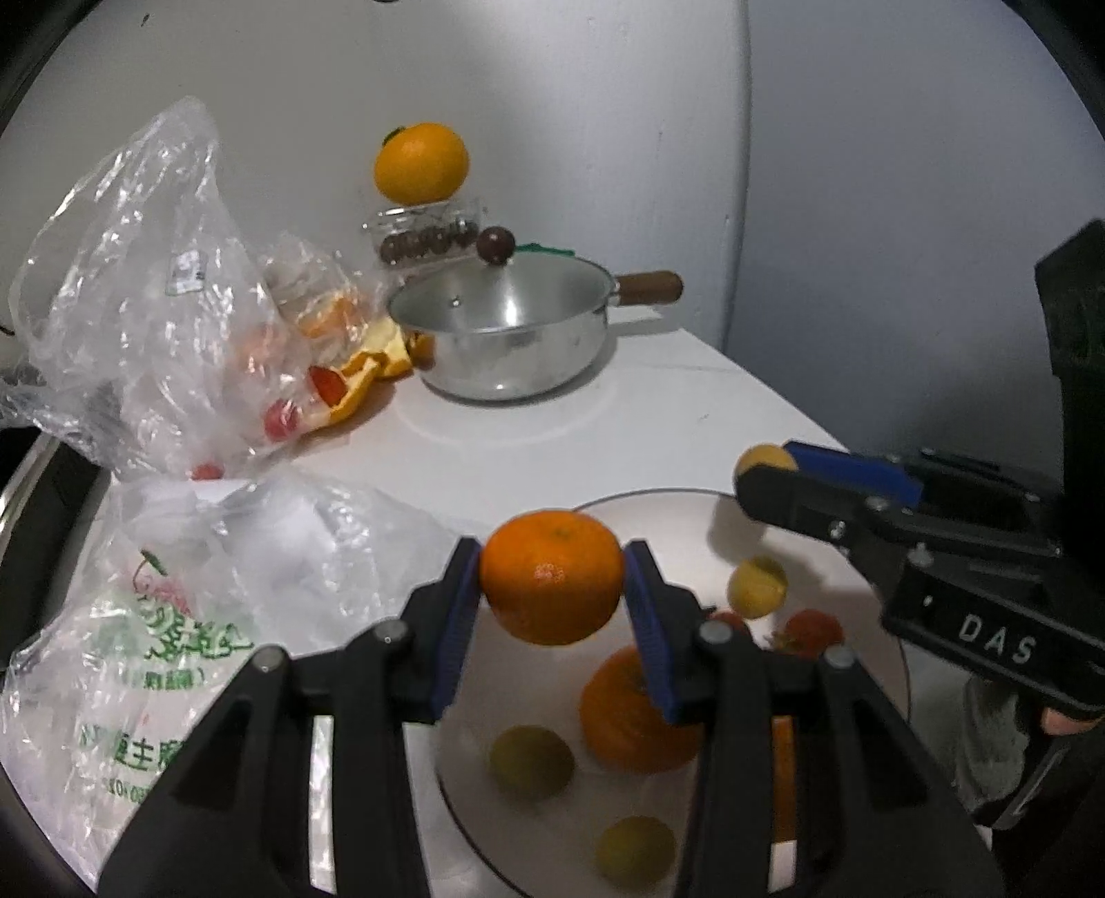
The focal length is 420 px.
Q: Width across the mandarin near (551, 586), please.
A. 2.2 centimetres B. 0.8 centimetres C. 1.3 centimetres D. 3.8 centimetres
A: D.
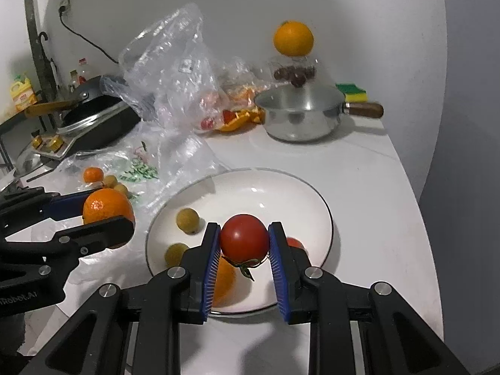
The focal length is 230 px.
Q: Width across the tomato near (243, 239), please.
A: 2.6 centimetres
